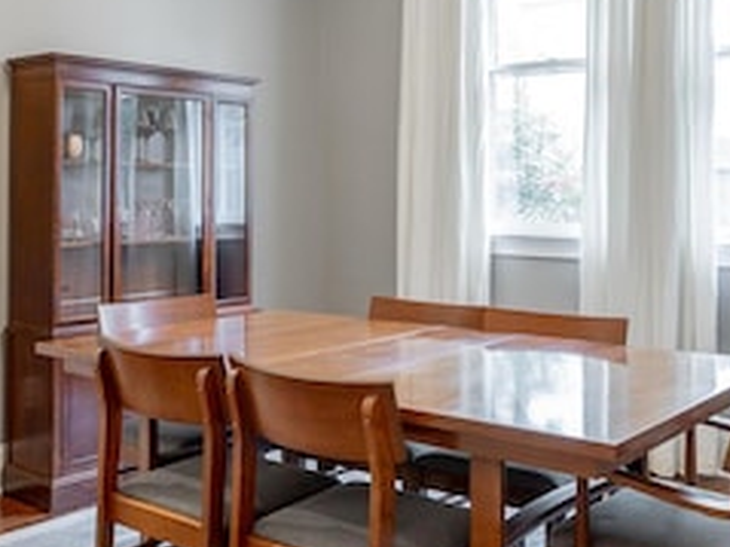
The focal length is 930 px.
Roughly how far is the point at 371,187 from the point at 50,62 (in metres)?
1.85

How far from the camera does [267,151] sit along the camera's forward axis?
4.80 meters

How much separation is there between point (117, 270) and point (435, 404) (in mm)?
2229

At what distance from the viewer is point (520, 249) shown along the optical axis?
4299mm

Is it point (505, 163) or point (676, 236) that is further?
point (505, 163)

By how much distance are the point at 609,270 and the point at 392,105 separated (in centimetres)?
149

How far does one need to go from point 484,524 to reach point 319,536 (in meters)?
0.35

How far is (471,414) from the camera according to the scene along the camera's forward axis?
1761 mm

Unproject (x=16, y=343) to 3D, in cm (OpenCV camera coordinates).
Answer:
(-133, 26, 369)

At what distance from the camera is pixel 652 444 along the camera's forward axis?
1.64 metres

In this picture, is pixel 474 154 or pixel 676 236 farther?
pixel 474 154

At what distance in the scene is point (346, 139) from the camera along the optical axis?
194 inches

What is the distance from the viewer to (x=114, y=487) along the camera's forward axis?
2.29 meters

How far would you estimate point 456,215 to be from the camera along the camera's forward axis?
14.3ft

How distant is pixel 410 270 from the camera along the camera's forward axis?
14.8ft

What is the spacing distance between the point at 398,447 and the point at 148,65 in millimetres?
2641

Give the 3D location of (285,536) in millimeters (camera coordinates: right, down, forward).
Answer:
(-160, 540, 1981)

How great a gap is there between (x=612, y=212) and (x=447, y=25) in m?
1.23

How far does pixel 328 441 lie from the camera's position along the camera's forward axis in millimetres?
1805

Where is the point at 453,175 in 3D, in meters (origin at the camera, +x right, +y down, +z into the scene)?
(0.43, -0.47, 4.36)
